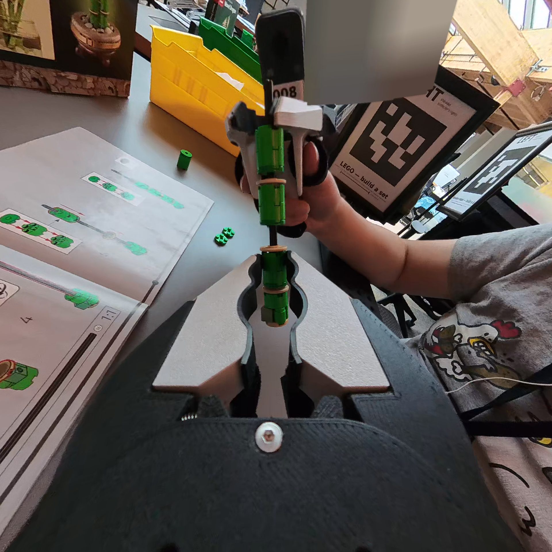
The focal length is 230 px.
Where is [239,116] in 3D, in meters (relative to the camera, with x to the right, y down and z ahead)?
(-0.020, -0.087, 0.127)

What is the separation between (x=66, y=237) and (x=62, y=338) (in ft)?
0.310

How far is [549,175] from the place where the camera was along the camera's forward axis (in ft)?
14.984

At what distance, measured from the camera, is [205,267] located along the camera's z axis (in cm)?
25.4

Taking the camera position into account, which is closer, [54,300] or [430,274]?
[54,300]

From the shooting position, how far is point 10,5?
0.743 feet

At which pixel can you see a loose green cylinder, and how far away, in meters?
(184, 159), 0.338 meters

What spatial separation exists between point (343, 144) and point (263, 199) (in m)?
0.604

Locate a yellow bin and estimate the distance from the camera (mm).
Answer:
[194,89], 397 mm

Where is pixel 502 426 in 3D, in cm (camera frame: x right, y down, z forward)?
(22.8, 15.1, 23.3)

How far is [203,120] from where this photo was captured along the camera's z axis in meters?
0.428

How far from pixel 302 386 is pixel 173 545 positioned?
4.5cm

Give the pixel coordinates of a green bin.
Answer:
(227, 38)

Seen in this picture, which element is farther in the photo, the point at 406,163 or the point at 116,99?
the point at 406,163

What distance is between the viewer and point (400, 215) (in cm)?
109.0

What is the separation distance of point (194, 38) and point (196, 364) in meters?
0.667

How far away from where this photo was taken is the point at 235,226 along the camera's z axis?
33.2cm

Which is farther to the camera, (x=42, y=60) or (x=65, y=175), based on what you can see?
(x=42, y=60)

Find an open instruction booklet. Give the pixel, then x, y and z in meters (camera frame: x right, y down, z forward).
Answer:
[89,239], at (-0.162, -0.032, 0.201)

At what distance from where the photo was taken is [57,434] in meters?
0.125

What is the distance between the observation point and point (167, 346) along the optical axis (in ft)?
0.248
